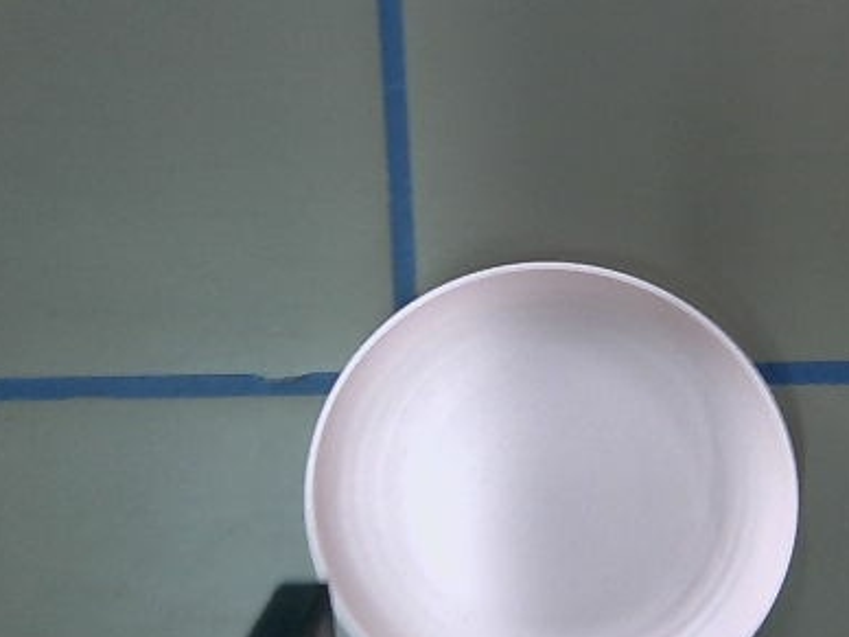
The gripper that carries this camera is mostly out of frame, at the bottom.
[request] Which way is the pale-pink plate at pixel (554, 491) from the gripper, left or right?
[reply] left
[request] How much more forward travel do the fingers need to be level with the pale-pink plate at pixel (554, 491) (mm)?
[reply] ~266 mm
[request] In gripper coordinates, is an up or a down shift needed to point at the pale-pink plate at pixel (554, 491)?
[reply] down
